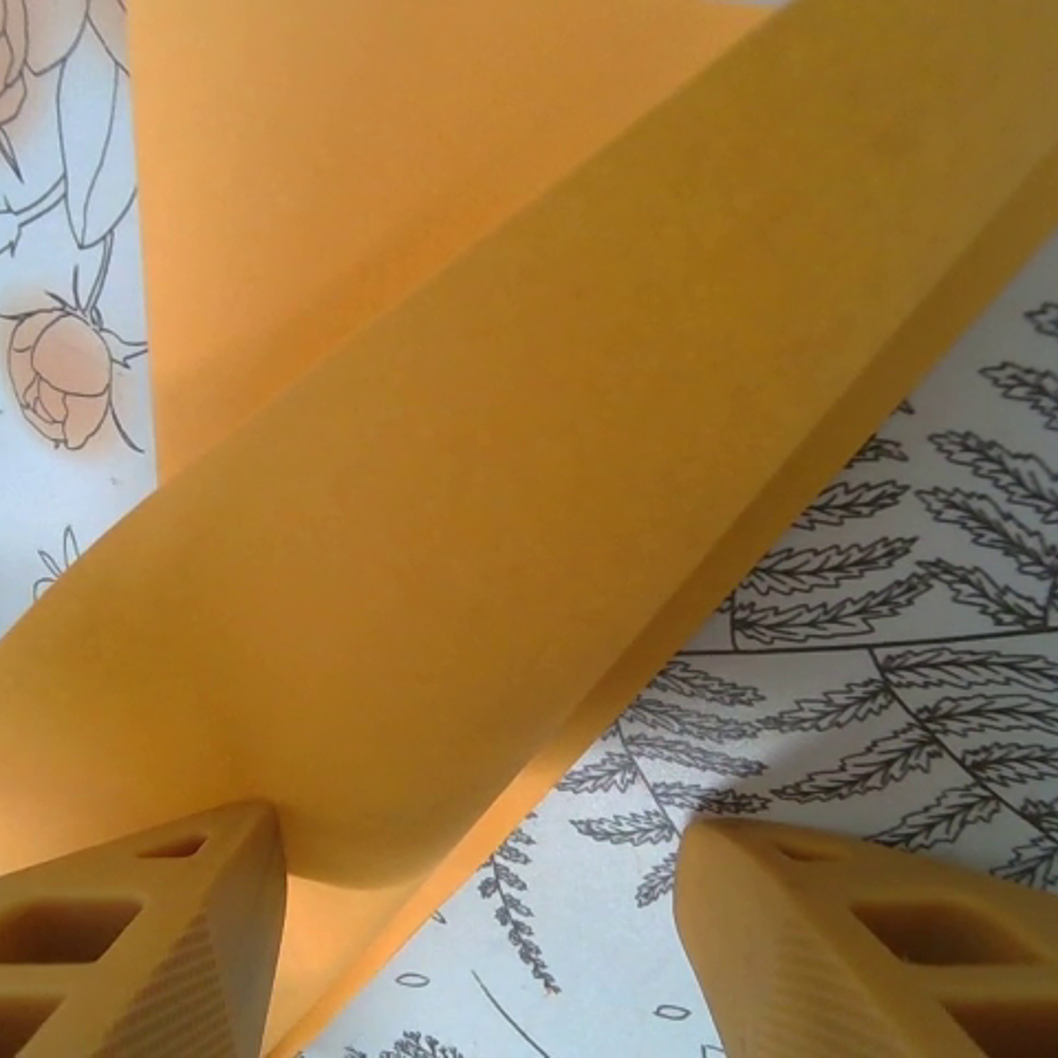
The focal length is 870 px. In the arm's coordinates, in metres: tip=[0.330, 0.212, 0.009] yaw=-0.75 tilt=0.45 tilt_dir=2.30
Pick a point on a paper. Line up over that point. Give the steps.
Paper: at (488, 567)
Going straight down, the gripper lands at: (513, 821)
Error right in the picture: about 0.001 m
Error up in the picture: about 0.035 m
Picture right, in the arm's axes = (cos(yaw), sin(yaw)) = (cos(-0.75), sin(-0.75)) = (0.732, -0.682)
Picture up, in the arm's axes = (-sin(yaw), cos(yaw)) = (0.682, 0.732)
Move = error right * picture right + error up * picture up = 0.001 * (0.732, -0.682) + 0.035 * (0.682, 0.732) = (0.025, 0.025) m
New position = tip + move = (0.330, 0.212) + (0.025, 0.025) = (0.355, 0.237) m
Length of the move = sqrt(0.025^2 + 0.025^2) = 0.035 m
Lined up to begin with (within 0.02 m)? 0.035 >= 0.02, so no
